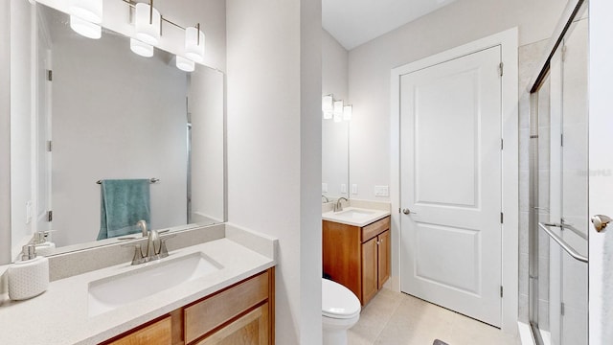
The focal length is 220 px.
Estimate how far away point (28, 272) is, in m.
0.781
